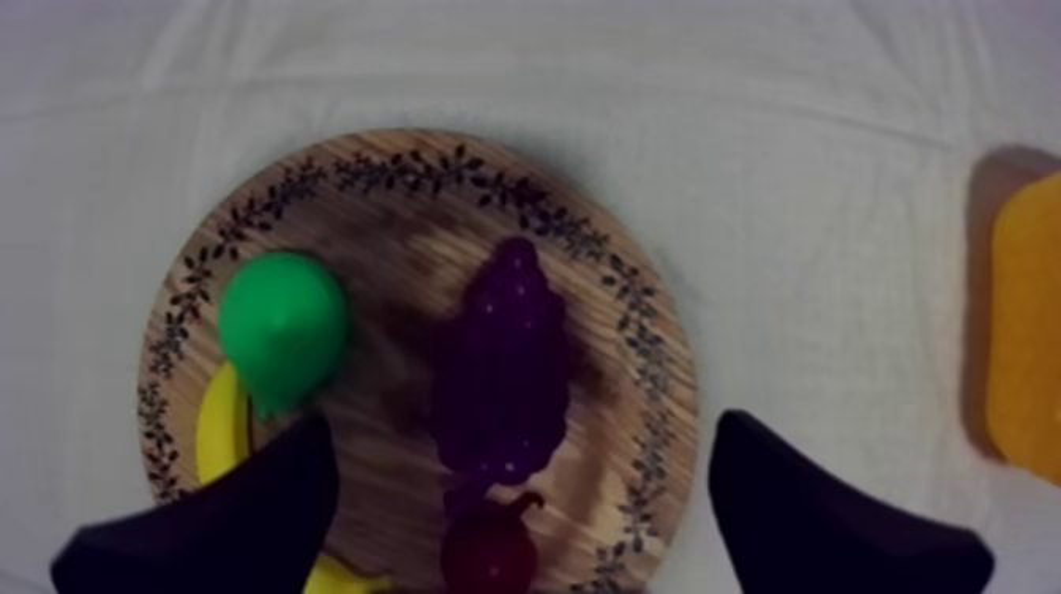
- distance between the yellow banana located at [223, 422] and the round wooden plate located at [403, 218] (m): 0.14
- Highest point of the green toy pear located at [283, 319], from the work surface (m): 0.06
